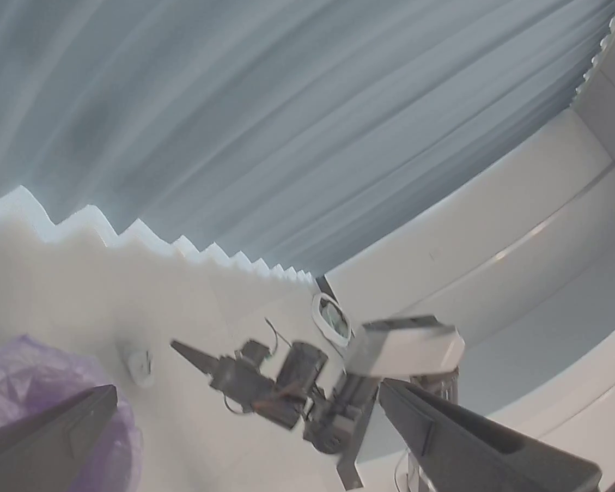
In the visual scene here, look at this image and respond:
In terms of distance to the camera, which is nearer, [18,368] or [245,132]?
[18,368]

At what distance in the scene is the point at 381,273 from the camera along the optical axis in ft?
7.223

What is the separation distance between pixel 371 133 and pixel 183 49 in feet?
2.183

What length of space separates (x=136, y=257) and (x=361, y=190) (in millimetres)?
956

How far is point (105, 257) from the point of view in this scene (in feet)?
2.127

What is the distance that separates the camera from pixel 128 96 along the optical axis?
411 millimetres

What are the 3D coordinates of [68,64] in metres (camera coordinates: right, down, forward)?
(-0.352, -0.292, 0.285)

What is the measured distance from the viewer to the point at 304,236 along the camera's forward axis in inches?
54.89

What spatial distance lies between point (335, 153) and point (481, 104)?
72.4cm

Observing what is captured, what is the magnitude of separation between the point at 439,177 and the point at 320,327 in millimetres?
1174

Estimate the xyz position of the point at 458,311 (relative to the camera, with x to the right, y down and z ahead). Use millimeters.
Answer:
(1143, 479, 2022)

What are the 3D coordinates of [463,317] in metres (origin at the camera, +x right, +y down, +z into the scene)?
(1.182, 0.518, 2.009)

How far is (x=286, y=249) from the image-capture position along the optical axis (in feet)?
4.792

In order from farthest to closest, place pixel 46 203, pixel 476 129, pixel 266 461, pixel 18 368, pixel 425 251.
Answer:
pixel 425 251 → pixel 476 129 → pixel 266 461 → pixel 46 203 → pixel 18 368

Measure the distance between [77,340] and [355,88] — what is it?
0.915 meters

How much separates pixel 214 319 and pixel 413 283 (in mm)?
1642

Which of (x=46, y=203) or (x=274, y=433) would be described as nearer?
(x=46, y=203)

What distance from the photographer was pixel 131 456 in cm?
26.6

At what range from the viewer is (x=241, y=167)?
77.2 cm

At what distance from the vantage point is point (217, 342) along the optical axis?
0.896 meters

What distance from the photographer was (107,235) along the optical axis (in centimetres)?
69.2

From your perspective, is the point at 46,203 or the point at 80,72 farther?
the point at 46,203

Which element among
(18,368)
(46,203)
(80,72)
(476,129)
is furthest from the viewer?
(476,129)
